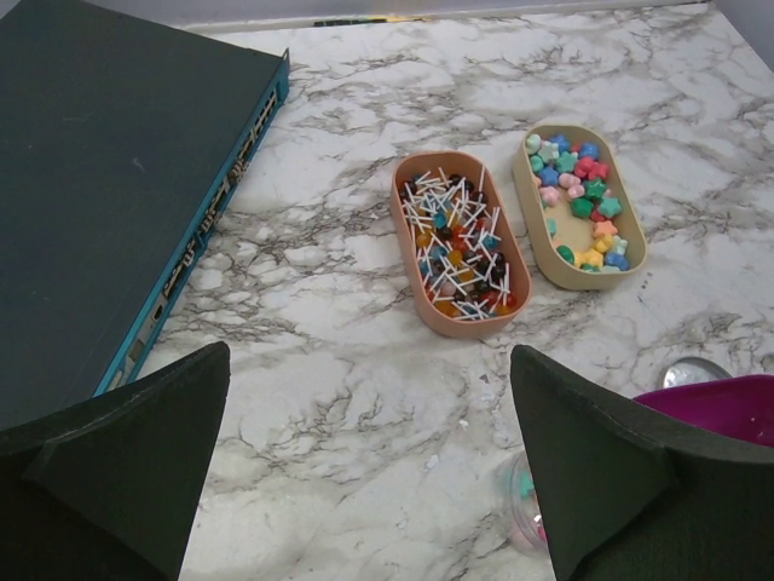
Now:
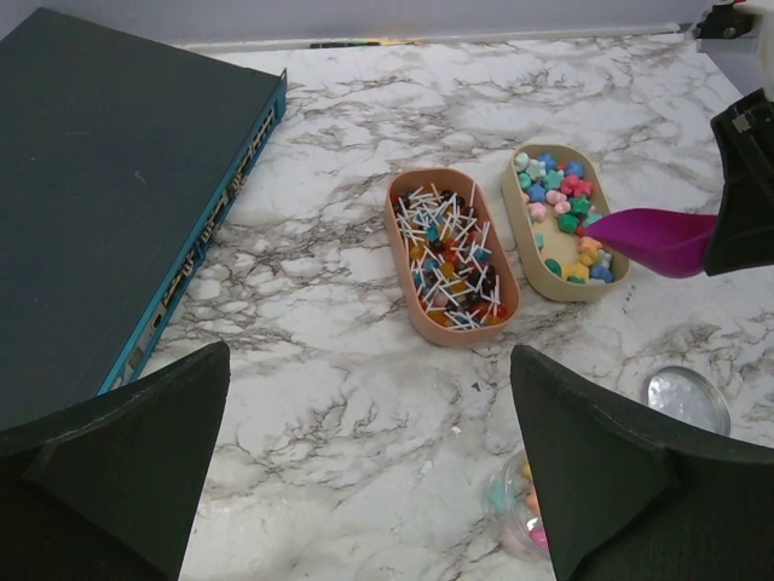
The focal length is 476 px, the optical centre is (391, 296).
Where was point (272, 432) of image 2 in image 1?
[276, 426]
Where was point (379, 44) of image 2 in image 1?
[385, 21]
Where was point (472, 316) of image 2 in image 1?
[480, 306]
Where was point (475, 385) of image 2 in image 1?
[484, 377]
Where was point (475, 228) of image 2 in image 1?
[485, 214]
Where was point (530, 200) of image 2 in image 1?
[542, 184]
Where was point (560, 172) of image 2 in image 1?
[574, 154]
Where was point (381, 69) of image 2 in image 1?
[387, 48]
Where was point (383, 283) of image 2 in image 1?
[389, 272]
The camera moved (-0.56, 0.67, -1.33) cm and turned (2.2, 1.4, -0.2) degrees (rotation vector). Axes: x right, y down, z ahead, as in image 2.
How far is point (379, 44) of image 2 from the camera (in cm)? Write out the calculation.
Same point in image 1: (385, 21)
Lens distortion: small
Corrected for the turn = (385, 21) rotated by (-2.2, -1.4, 0.2) degrees = (375, 45)
Disparity in x = 375 - 379 = -4 px, too small to triangulate
Depth ~ 66.1 cm
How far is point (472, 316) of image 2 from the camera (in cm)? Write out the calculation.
Same point in image 1: (480, 306)
Lens distortion: small
Corrected for the turn = (480, 306) rotated by (-2.2, -1.4, 0.2) degrees = (468, 325)
Disparity in y = 325 - 316 = 9 px, too small to triangulate
Depth ~ 45.1 cm
